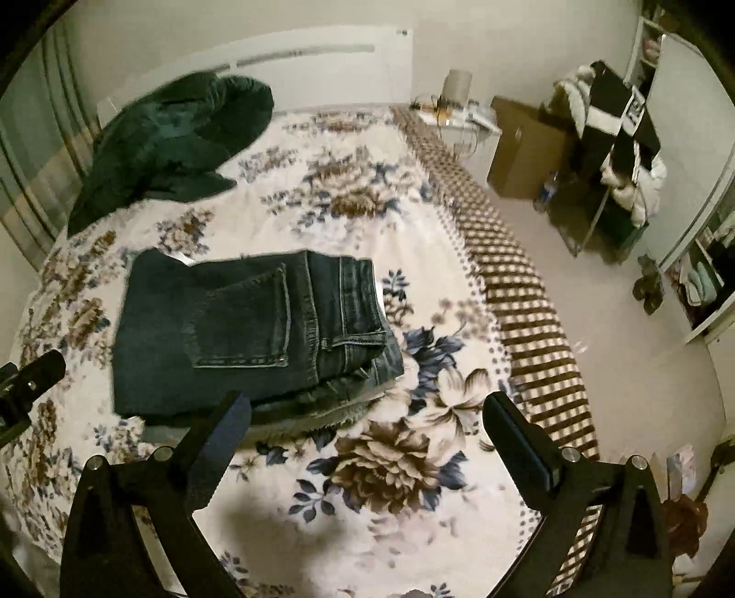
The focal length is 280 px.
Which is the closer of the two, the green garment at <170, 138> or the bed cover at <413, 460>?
For the green garment at <170, 138> versus the bed cover at <413, 460>, closer to the camera is the bed cover.
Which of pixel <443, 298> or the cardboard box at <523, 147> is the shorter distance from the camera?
Between pixel <443, 298> and the cardboard box at <523, 147>, the one closer to the camera is pixel <443, 298>.
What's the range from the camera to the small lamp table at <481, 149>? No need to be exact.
Looking through the camera, the small lamp table at <481, 149> is about 1.10 metres away.
